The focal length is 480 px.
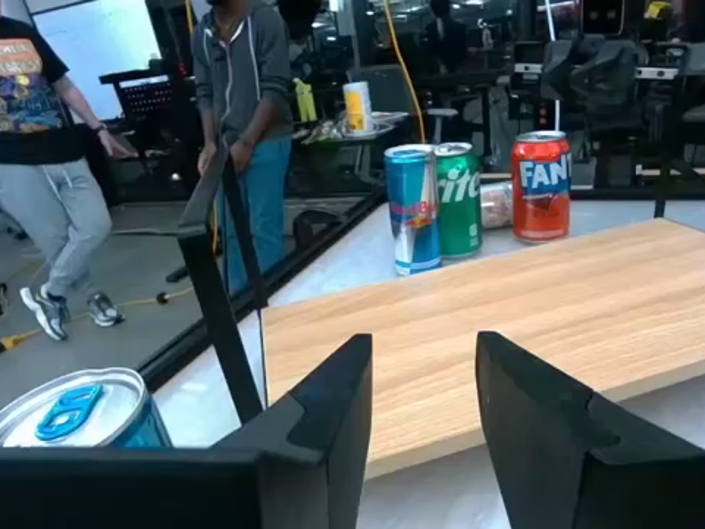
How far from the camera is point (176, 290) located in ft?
9.264

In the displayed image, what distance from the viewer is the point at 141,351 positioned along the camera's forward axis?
7.312 ft

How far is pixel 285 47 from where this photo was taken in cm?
184.6

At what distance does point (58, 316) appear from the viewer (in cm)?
246.9

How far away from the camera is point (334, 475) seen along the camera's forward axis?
65 millimetres

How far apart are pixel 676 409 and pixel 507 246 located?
29.2 cm

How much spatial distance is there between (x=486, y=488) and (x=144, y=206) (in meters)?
4.666

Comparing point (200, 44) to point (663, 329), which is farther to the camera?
point (200, 44)

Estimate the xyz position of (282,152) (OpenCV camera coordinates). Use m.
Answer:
(-0.285, -0.465, 1.986)

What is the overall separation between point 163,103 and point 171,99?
0.169 ft

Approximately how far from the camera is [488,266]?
16.37 inches

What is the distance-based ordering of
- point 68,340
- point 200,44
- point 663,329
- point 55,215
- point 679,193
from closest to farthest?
1. point 663,329
2. point 679,193
3. point 200,44
4. point 55,215
5. point 68,340

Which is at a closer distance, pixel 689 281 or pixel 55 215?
pixel 689 281

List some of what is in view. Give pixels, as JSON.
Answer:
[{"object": "blue-topped can", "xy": [69, 412]}]

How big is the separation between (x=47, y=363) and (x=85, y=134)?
1.078m

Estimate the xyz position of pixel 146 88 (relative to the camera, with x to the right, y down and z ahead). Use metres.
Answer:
(-1.026, -0.876, 2.418)

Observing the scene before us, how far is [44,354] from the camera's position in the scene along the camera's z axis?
2358mm

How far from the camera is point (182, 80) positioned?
2354 mm
